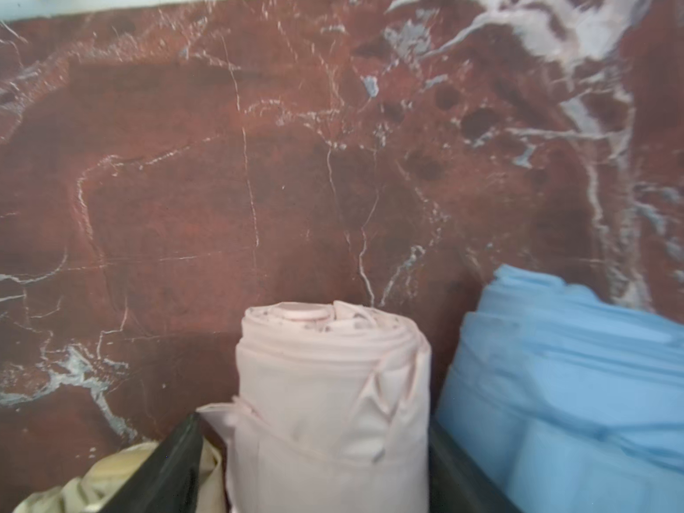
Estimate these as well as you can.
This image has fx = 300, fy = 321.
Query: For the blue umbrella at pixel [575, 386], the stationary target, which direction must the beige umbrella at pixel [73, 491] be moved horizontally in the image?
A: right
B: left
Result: A: right
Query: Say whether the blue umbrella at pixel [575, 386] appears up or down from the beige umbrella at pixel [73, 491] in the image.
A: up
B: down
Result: A: up
